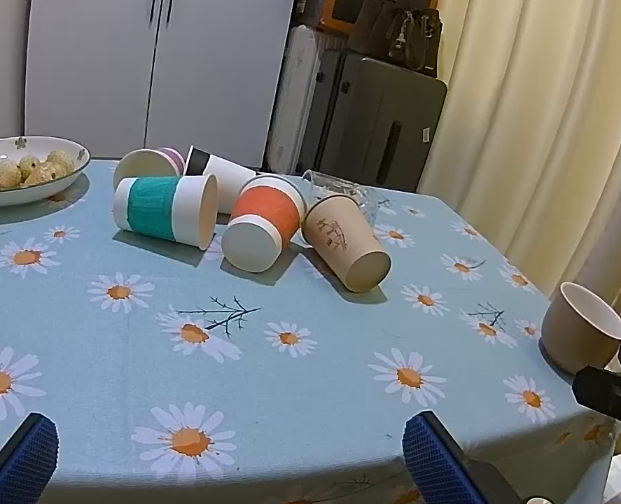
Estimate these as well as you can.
Seen from the camera, the spot at (398, 112) lies at a depth of 135 cm.
The segment joining the spot at (432, 251) and the spot at (141, 330) has a length of 41 cm.
The distance from the camera to the spot at (31, 346) is 25 cm.
From where the picture was taken, the spot at (360, 65) is about 125 cm away.
The spot at (432, 251) appears at a camera distance of 58 cm.
The estimated depth of the spot at (141, 330) from the camera is 30 cm.
